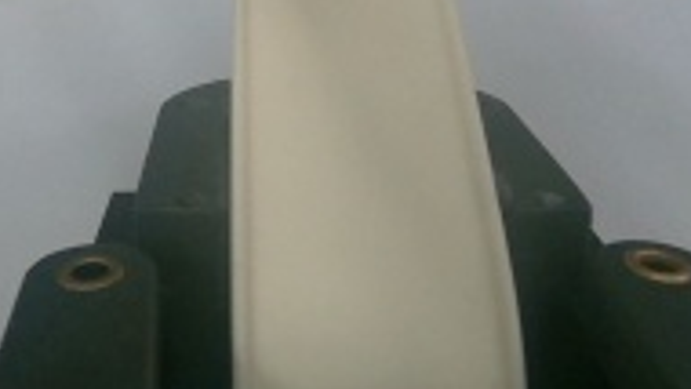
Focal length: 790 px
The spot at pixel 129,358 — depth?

62 millimetres.

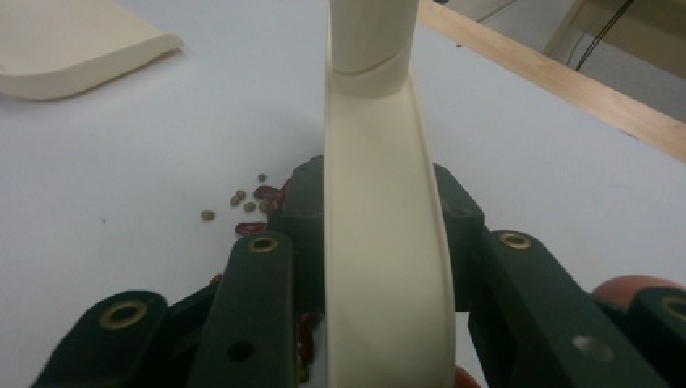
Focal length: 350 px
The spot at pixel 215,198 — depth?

173 millimetres.

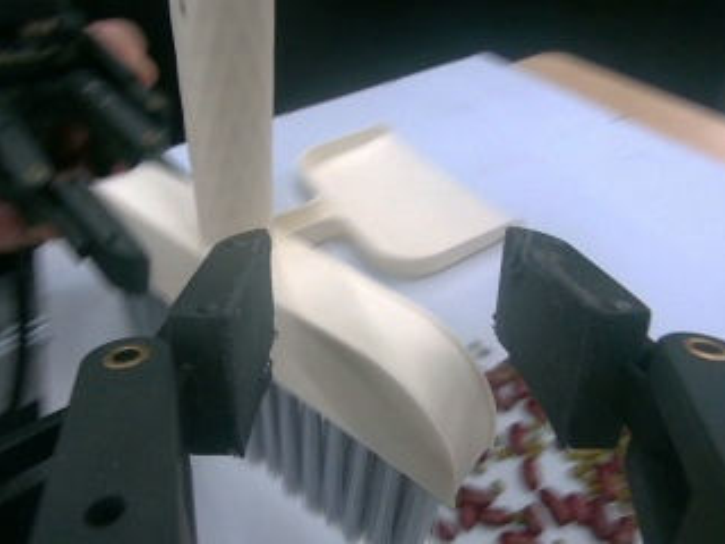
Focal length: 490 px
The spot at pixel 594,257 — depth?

314 millimetres.

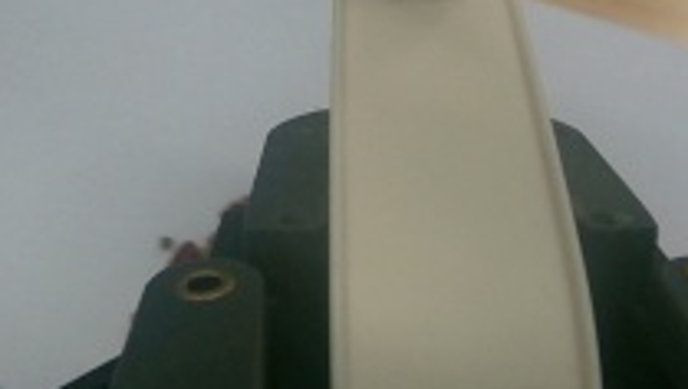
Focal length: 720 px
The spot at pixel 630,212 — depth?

82 millimetres.

